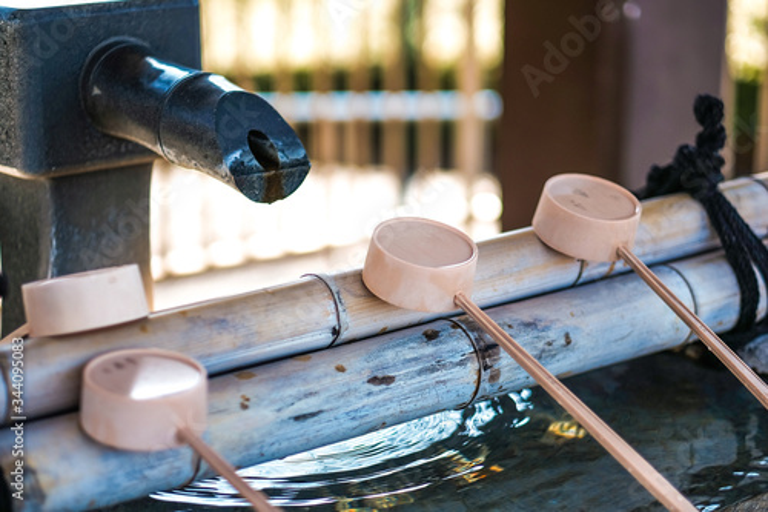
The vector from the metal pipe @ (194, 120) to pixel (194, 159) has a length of 3 centimeters.
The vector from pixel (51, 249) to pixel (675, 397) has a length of 54 centimeters.
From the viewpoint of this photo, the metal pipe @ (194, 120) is 111 centimeters away.
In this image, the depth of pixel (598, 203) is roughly 120 centimeters.
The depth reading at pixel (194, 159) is 113 centimeters.
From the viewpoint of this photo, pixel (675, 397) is 127 centimeters away.
